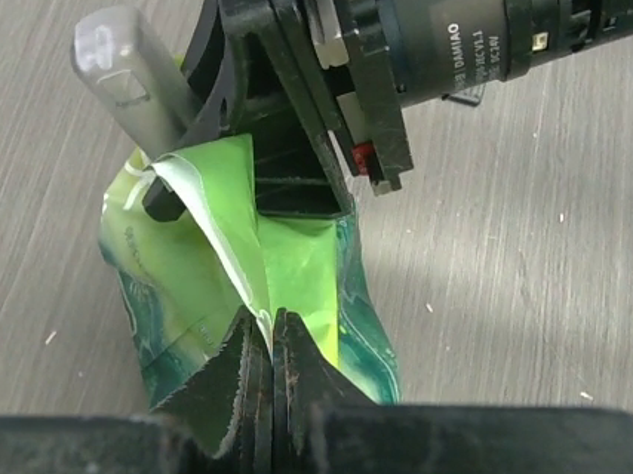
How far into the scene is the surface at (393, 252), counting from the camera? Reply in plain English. The range from the camera to the surface at (393, 252) is 0.426 m.
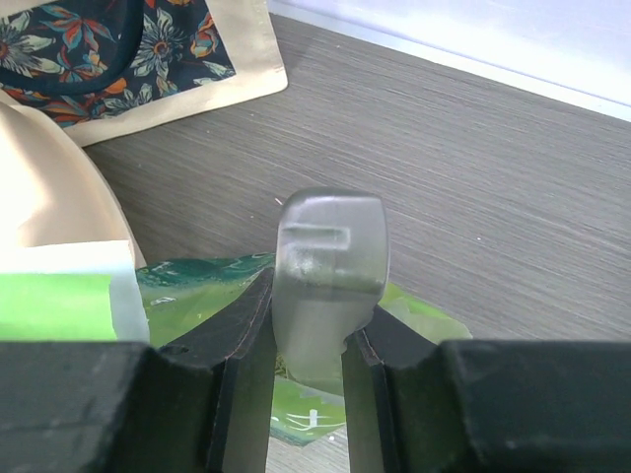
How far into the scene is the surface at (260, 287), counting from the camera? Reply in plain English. The range from the camera to the surface at (260, 287) is 0.124 m.
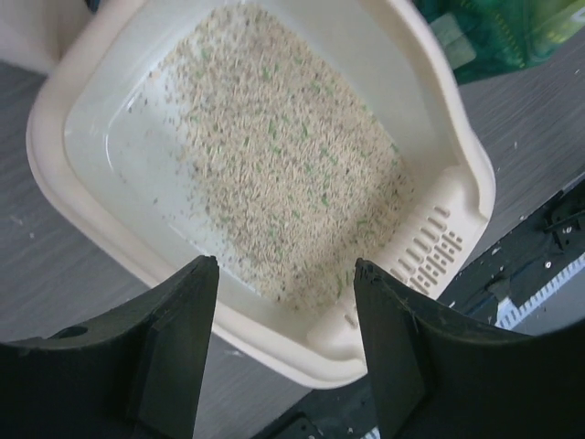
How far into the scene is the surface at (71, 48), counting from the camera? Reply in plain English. The range from the camera to the surface at (71, 48) is 0.201 m.
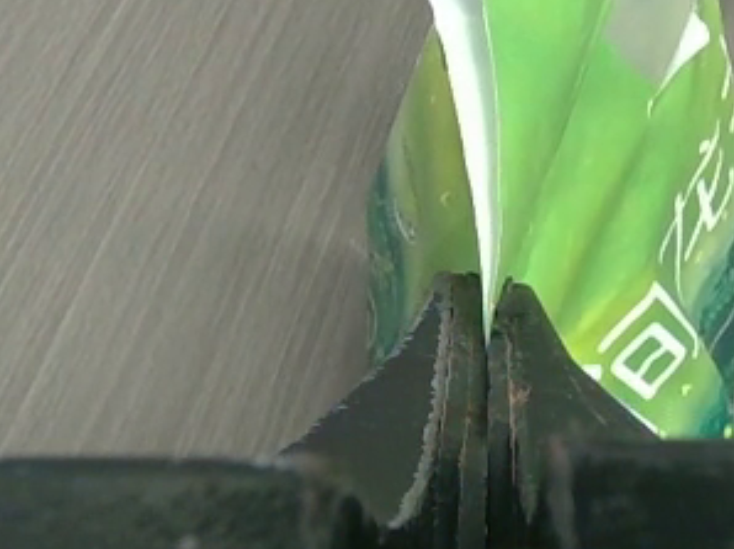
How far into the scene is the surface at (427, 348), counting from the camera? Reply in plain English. The range from the camera to the surface at (427, 348) is 0.111 m.
